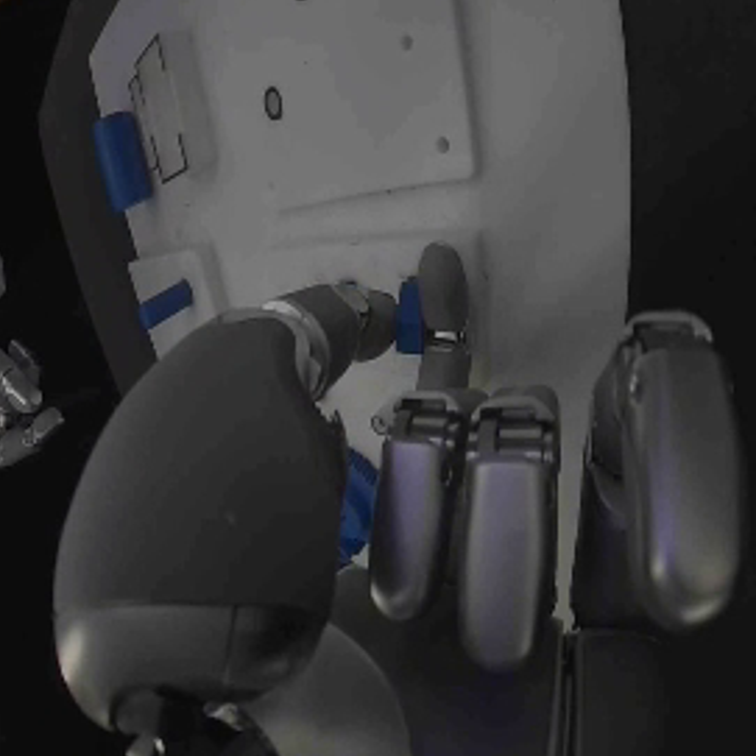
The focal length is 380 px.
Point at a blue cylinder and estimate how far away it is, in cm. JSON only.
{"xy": [118, 140], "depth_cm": 23.1}
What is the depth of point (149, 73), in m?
0.18
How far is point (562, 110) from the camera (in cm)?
9.8
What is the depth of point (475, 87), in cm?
11.1
